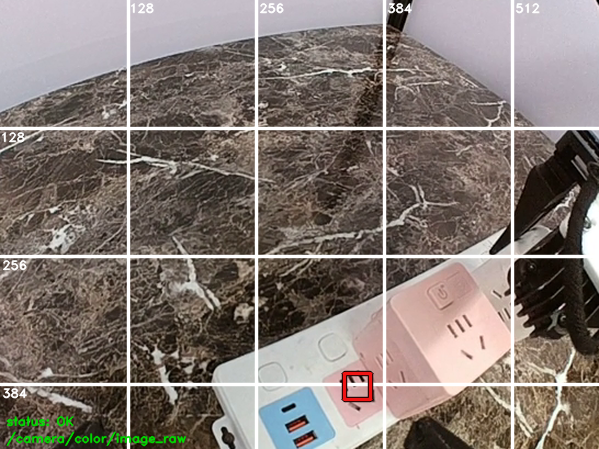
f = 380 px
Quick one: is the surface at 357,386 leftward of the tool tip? No.
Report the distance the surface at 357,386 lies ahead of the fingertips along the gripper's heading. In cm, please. ~9.3 centimeters.
